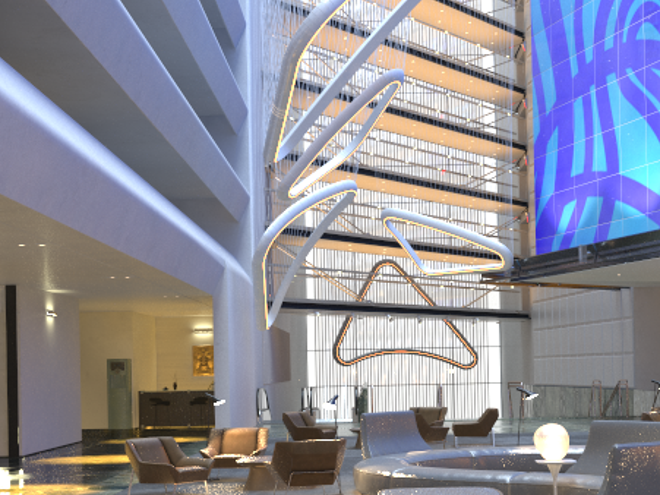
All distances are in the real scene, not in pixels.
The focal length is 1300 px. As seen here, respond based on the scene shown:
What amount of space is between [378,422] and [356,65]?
11817 mm

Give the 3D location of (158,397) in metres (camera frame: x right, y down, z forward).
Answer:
(-5.06, 4.43, 38.13)

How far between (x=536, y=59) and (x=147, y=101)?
21467 millimetres

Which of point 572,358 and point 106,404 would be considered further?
point 572,358

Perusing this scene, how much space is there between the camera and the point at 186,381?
4248 centimetres

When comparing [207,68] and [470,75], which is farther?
[470,75]

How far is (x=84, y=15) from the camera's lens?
17050mm

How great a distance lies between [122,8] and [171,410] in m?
21.2

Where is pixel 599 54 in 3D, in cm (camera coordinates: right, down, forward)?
(756, -537, 3695)

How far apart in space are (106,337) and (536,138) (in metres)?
14.6

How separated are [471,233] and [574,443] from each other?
12.2m

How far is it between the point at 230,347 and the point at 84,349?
8409 millimetres

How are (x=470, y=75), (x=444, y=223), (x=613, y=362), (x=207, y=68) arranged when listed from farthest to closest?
(x=470, y=75) > (x=613, y=362) > (x=444, y=223) > (x=207, y=68)

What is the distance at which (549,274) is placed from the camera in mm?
37983

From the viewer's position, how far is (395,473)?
49.7 ft

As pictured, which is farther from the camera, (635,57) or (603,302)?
(603,302)

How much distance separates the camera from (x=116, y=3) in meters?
18.2

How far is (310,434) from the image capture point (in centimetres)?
2551

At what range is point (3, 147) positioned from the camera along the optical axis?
12741 mm

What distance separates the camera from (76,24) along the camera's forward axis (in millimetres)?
16914

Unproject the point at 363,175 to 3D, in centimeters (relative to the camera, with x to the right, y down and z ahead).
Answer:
(126, -268, 4891)

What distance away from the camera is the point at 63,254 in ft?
65.1

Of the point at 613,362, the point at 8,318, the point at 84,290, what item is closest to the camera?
the point at 8,318
